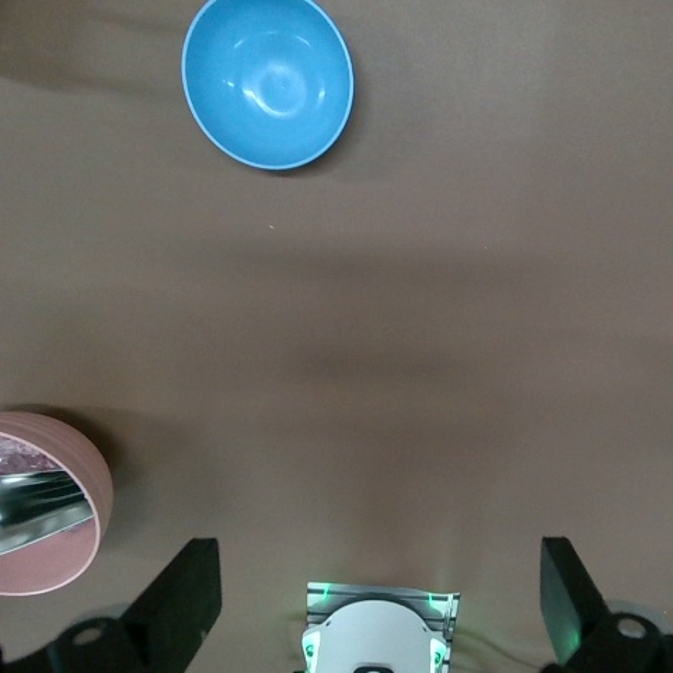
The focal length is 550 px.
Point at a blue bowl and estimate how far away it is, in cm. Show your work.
Location: (267, 69)
Edge pixels: (184, 84), (352, 84)
Apparent size = 352 - 184 = 168 px
Actual size ≈ 13.3 cm
Depth = focal length · actual size / apparent size = 550 · 13.3 / 168 = 43.5 cm
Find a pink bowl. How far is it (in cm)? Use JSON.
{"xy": [49, 564], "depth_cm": 57.2}
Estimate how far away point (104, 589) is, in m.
0.67
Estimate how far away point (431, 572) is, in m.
0.67
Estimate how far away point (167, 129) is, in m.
0.48
